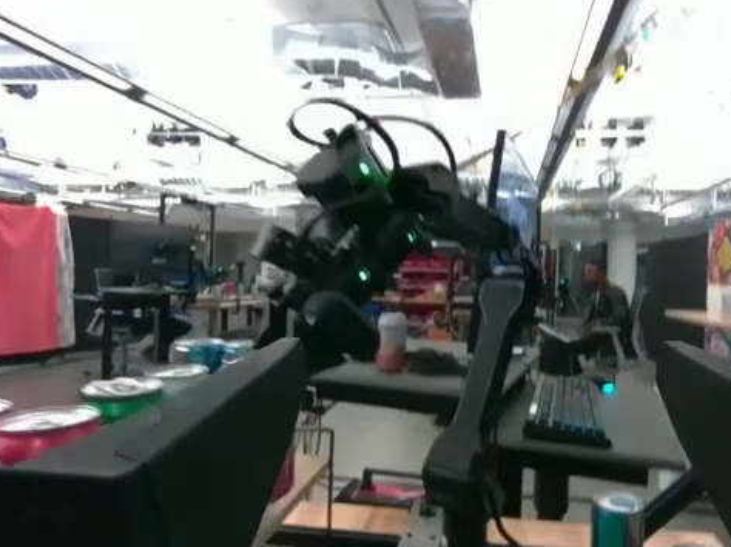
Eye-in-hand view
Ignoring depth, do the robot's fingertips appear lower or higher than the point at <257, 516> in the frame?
higher
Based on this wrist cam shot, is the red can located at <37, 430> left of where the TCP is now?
yes
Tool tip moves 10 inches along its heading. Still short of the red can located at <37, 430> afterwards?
no
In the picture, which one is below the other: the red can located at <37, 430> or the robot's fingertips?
the red can located at <37, 430>
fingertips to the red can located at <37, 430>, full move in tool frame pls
left: 9.8 inches, then down: 5.2 inches, then forward: 5.8 inches
